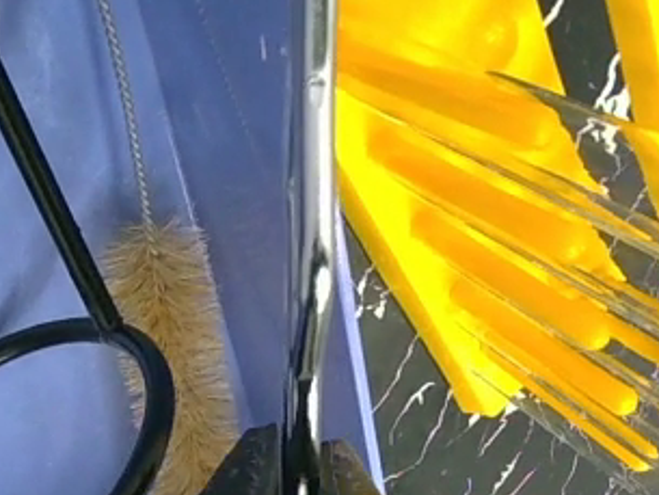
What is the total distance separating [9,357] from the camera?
0.191 metres

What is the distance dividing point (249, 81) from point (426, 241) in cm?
10.5

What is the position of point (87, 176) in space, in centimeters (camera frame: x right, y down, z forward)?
(-5.5, -1.6, 19.4)

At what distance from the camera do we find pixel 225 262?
8.19 inches

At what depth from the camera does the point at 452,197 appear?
0.205m

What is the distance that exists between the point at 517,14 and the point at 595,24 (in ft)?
0.172

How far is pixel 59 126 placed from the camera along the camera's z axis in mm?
186

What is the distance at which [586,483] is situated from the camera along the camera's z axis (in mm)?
409

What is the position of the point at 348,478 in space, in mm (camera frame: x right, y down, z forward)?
(3, 32, 113)

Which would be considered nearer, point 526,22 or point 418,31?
point 418,31

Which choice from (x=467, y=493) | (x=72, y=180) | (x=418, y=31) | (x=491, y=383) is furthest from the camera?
(x=467, y=493)

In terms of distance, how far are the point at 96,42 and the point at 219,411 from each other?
10.3cm

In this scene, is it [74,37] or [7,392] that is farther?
[7,392]

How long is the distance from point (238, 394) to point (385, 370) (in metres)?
0.069

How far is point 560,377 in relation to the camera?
0.237 m

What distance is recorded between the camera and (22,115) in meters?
0.172

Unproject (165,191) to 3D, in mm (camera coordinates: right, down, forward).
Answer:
(-40, -13, 206)

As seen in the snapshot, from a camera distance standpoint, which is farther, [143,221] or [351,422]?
[143,221]

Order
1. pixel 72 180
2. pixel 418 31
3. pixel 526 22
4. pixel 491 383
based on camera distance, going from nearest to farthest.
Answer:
1. pixel 72 180
2. pixel 418 31
3. pixel 526 22
4. pixel 491 383

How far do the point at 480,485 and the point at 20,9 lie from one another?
267 millimetres

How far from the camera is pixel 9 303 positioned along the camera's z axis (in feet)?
0.635

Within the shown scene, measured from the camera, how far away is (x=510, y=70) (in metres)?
0.245

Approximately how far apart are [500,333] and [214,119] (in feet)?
0.395
